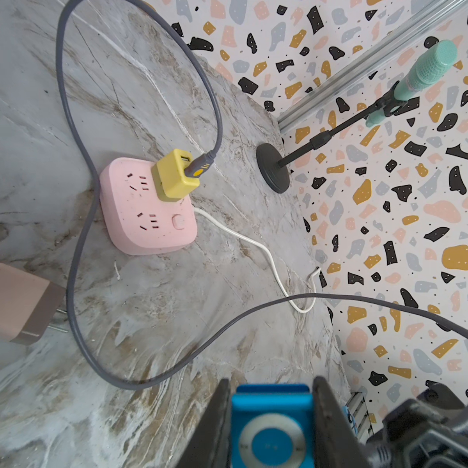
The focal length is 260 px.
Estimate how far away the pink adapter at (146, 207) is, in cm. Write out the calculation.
Actual size: about 10.1 cm
Endpoints: (136, 159), (157, 253)
Size in the image = sqrt((157 - 136)^2 + (253 - 159)^2) = 96 px
Depth = focal length * actual size / size in the image = 260 * 10.1 / 96 = 27.4 cm
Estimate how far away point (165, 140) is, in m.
0.375
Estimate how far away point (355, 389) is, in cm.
65.6
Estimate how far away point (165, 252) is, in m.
0.308
